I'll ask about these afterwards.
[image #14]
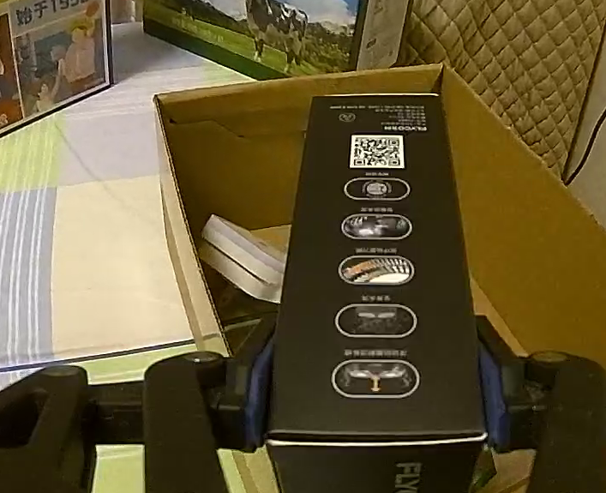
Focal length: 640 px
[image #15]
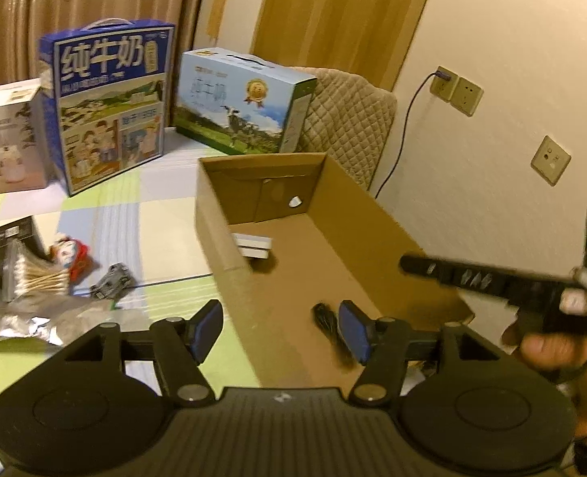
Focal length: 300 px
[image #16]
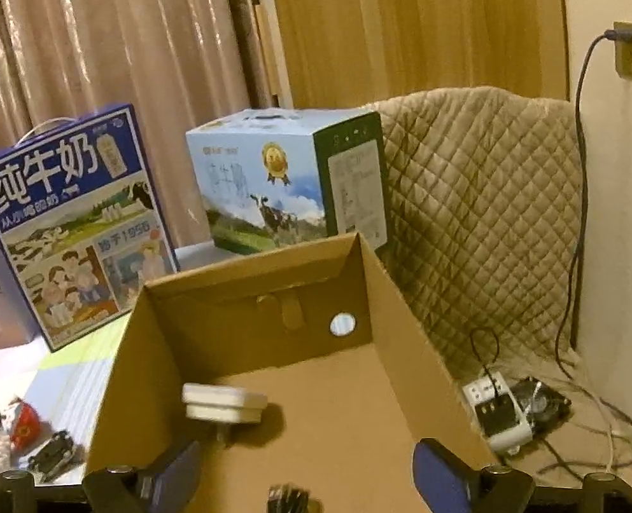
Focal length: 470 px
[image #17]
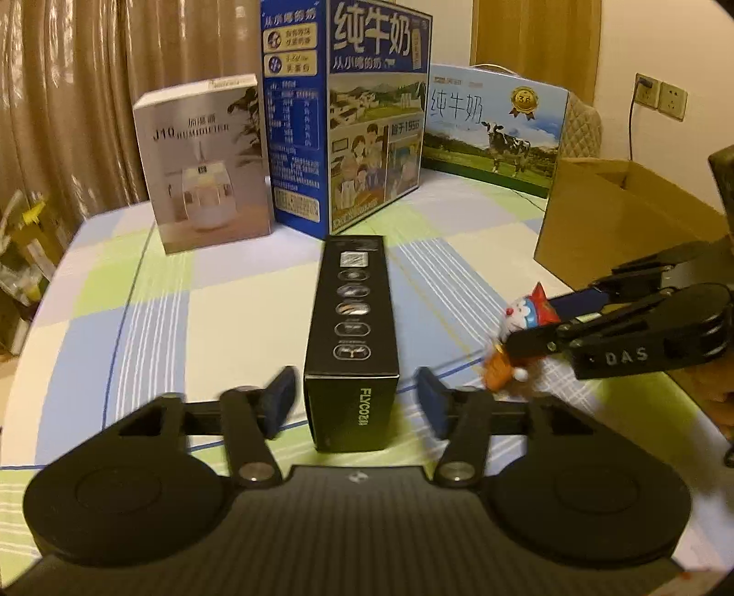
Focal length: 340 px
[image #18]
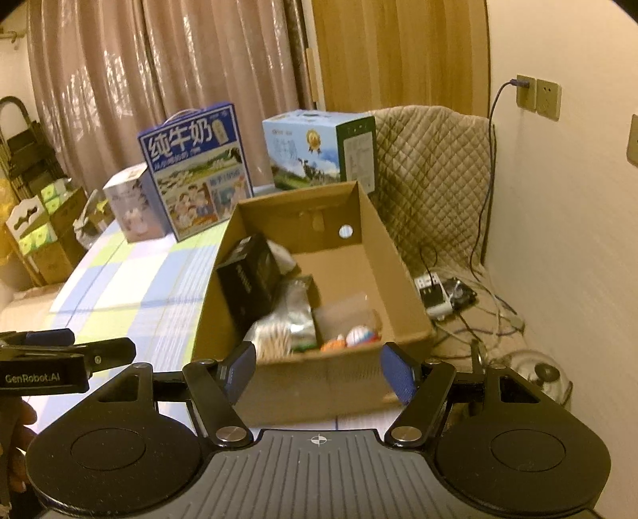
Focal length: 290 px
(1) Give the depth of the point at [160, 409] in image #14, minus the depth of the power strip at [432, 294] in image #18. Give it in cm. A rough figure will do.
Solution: -70 centimeters
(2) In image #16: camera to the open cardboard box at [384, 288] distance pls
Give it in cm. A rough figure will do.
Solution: 38 centimeters
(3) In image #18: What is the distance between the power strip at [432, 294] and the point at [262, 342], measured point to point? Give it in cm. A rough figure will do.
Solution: 61 centimeters
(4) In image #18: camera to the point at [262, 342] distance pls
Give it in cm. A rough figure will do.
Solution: 31 centimeters
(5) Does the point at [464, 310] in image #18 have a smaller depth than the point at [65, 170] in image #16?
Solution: No
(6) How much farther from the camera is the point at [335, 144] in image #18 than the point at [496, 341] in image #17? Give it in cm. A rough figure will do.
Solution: 34 centimeters
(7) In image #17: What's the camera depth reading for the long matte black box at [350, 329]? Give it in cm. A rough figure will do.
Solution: 16 centimeters
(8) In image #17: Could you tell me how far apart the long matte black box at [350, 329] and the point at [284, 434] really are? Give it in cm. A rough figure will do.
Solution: 10 centimeters
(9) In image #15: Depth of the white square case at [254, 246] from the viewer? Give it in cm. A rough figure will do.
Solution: 40 centimeters
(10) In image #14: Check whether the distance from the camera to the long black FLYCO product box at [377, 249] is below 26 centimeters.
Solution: Yes
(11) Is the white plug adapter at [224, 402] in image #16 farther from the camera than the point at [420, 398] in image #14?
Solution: Yes
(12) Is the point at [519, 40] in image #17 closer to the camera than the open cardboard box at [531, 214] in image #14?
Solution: No
